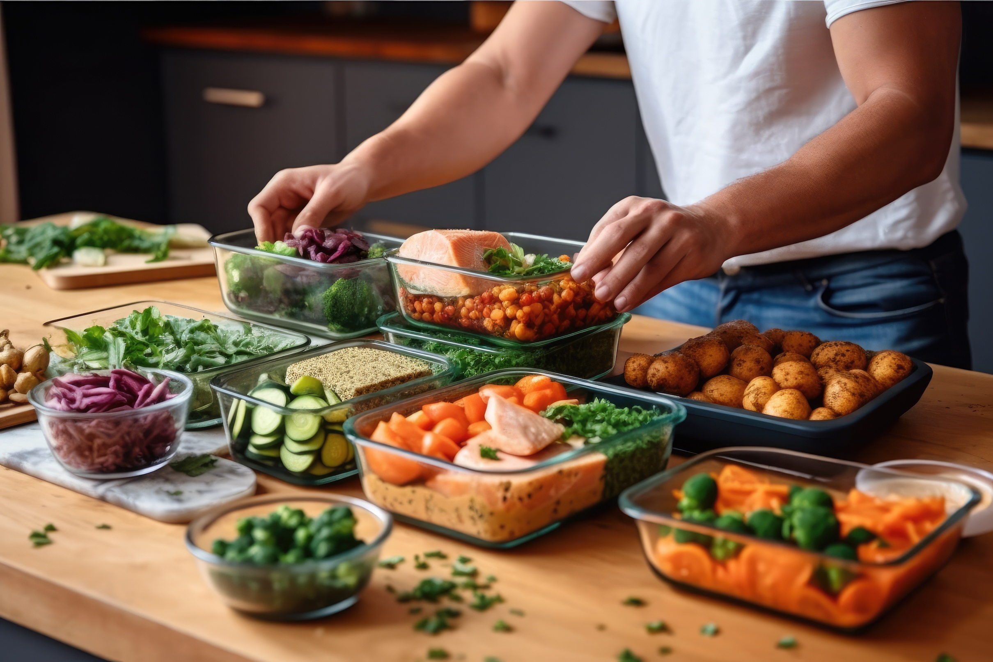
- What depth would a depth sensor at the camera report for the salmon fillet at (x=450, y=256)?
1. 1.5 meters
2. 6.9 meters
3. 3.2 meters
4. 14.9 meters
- 1.
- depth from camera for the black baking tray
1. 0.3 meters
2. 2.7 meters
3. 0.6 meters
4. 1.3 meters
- 4.
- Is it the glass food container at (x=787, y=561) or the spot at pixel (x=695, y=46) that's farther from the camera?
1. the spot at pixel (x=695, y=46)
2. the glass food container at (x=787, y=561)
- 1.
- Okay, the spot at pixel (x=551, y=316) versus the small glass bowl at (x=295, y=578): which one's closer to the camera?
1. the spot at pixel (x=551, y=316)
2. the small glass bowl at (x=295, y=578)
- 2.
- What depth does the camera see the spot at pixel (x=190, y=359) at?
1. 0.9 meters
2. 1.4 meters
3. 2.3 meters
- 2.
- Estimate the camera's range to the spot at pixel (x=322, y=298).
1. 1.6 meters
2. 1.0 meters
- 1.
